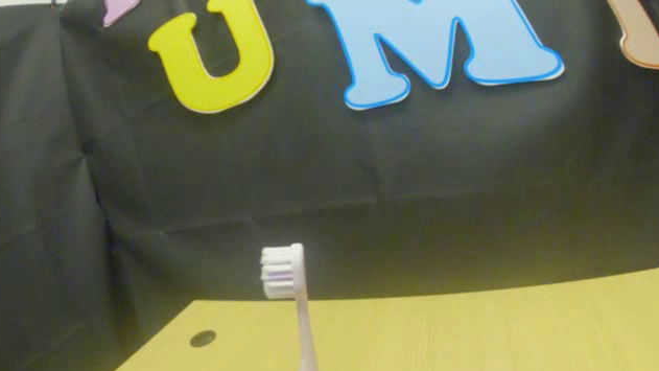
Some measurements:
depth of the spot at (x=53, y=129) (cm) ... 73.5
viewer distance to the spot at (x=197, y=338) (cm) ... 52.3
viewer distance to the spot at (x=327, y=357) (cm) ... 41.6
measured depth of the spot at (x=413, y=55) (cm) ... 49.2
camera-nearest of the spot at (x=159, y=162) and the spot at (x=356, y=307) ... spot at (x=356, y=307)
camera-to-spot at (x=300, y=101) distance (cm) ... 59.9
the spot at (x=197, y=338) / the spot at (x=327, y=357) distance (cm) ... 27.0
